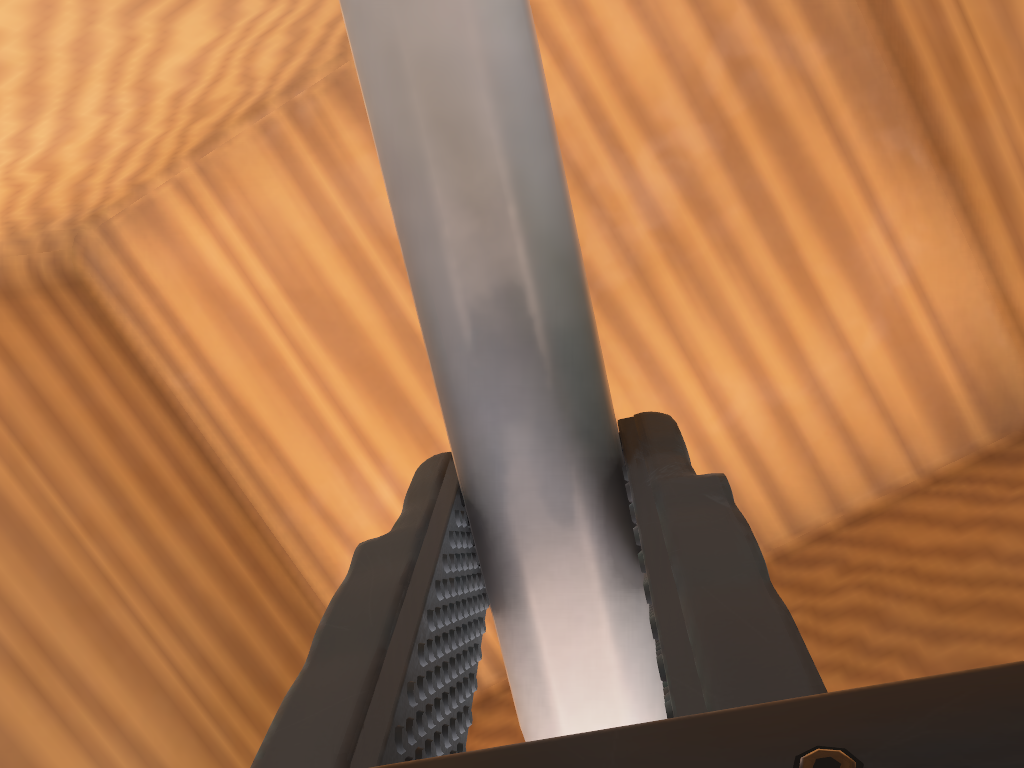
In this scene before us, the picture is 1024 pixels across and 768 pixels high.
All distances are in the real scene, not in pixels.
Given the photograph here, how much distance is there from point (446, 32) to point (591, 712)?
0.386 ft

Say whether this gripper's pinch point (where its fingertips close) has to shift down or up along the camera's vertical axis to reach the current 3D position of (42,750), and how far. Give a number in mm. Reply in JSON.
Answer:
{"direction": "down", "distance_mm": 111}

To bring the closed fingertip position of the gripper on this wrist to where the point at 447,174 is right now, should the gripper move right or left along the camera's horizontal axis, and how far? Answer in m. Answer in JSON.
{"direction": "left", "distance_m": 0.019}

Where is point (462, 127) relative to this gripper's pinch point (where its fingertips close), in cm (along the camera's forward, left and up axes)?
(-4.5, 1.6, 6.1)

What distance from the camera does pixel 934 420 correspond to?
0.456 meters

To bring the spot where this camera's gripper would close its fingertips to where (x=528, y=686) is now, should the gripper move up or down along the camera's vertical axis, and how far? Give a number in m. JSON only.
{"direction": "down", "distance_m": 0.034}

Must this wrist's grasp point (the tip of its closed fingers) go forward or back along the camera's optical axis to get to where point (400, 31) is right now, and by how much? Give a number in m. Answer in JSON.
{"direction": "back", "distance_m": 0.047}

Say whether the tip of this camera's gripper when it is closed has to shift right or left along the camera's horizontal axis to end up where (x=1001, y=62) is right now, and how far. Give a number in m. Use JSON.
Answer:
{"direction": "right", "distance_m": 0.174}

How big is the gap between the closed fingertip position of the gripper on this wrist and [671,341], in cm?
28.0

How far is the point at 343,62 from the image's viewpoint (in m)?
0.420

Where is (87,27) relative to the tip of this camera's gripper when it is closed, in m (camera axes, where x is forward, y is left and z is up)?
(0.092, 0.139, 0.130)

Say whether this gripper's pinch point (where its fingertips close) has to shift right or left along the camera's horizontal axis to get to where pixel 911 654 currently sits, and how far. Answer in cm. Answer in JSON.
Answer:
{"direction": "right", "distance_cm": 16.0}

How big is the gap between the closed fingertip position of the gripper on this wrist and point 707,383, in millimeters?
288

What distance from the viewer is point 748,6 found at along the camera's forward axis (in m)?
0.407

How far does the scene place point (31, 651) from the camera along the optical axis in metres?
0.339

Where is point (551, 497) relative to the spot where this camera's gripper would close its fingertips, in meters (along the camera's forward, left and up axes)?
(-0.031, 0.002, 0.002)

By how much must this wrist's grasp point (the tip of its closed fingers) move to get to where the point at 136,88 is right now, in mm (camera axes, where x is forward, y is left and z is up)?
(150, 148, 131)

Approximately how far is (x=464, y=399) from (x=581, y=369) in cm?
2.0

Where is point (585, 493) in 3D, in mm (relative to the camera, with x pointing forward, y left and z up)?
(153, -12, -19)
